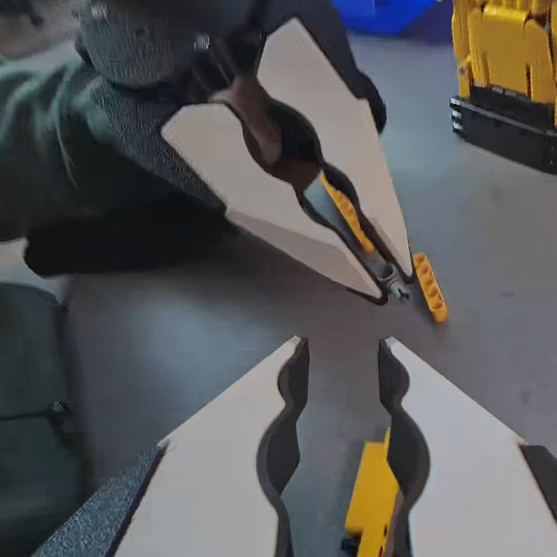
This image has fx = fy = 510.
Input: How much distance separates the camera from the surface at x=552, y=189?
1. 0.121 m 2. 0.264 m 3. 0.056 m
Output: 2. 0.264 m
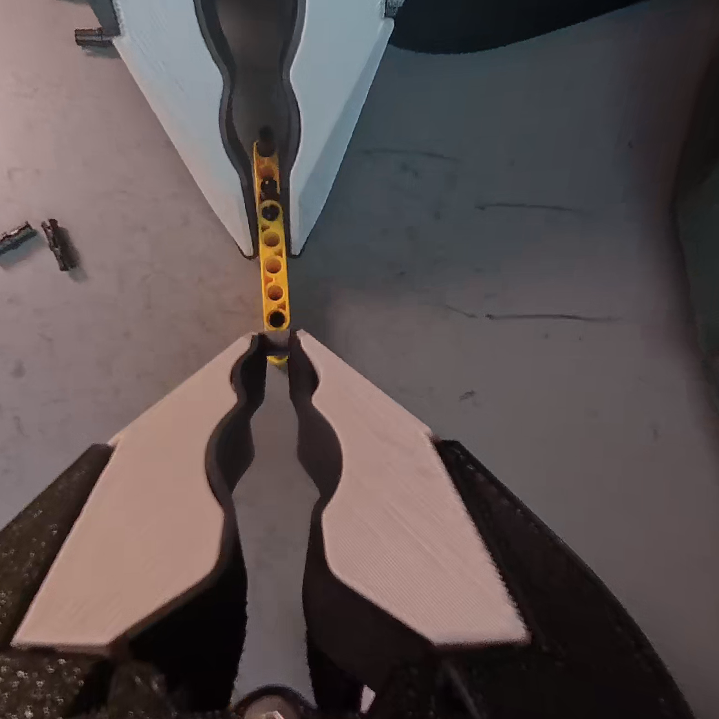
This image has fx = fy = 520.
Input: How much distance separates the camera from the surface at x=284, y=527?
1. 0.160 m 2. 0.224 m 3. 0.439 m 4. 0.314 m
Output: 1. 0.160 m
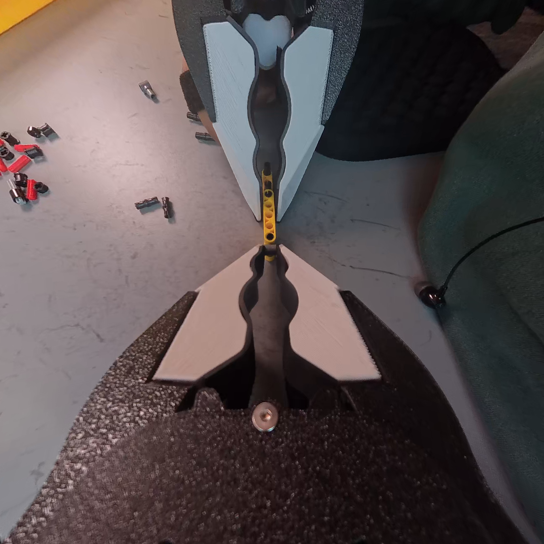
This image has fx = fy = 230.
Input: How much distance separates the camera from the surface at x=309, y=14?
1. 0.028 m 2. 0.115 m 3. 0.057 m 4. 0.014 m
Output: 2. 0.115 m
